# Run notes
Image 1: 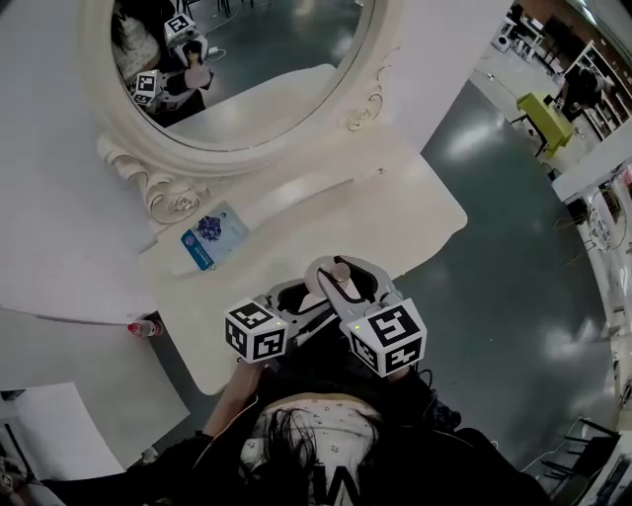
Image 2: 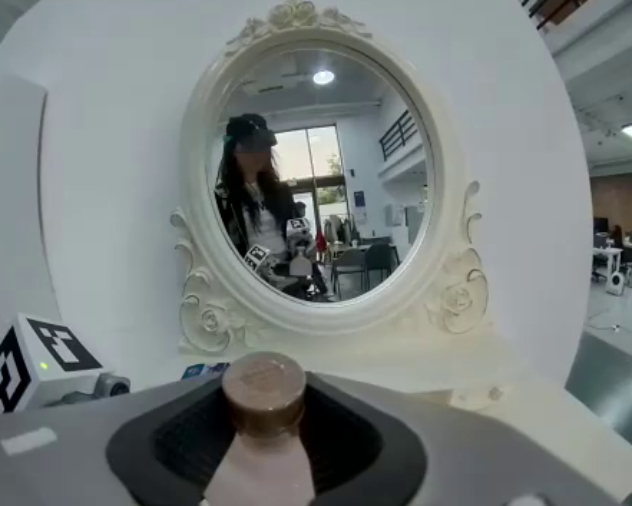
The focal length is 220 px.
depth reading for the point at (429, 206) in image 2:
17 inches.
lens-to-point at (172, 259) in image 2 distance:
16 inches.
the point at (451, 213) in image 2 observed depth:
15 inches.
